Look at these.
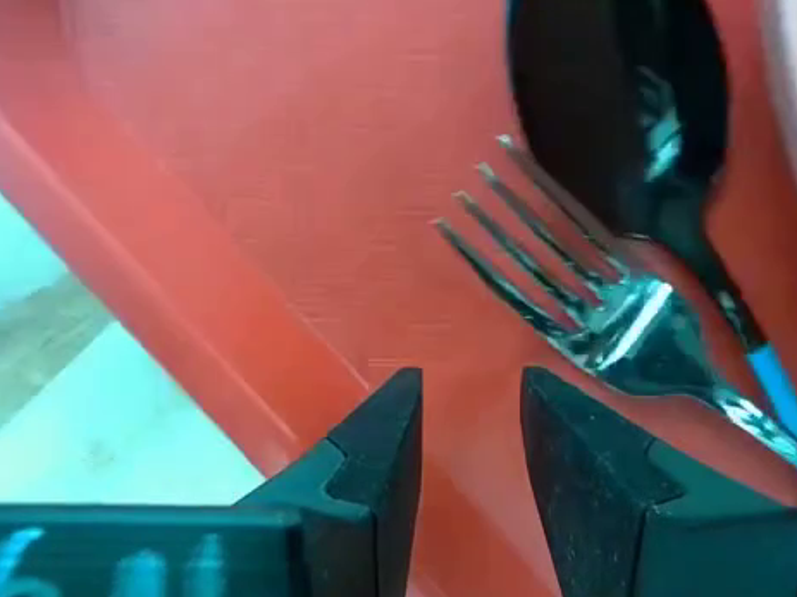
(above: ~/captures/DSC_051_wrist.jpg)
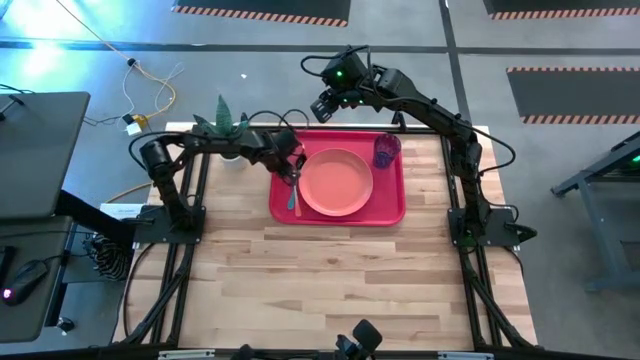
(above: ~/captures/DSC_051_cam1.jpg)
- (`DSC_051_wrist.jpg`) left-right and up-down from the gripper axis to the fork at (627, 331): Right: 31 mm, up: 10 mm.
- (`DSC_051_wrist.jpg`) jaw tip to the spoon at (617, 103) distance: 65 mm.
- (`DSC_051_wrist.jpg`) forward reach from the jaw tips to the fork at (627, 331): 9 mm.
